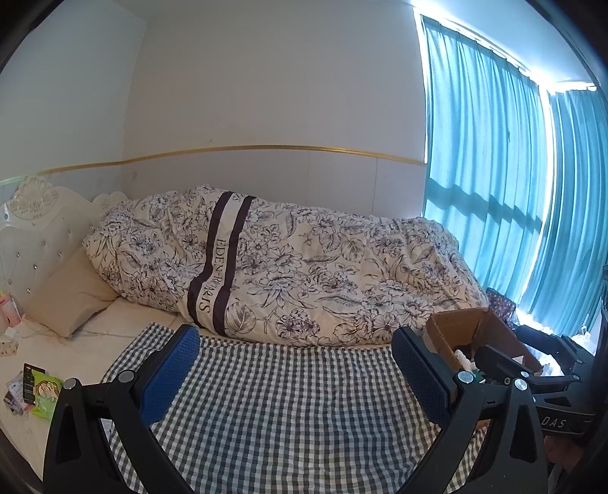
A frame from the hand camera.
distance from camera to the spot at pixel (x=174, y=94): 111 centimetres
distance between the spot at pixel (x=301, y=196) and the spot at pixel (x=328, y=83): 72 centimetres
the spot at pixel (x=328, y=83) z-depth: 106 centimetres
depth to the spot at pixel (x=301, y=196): 131 centimetres
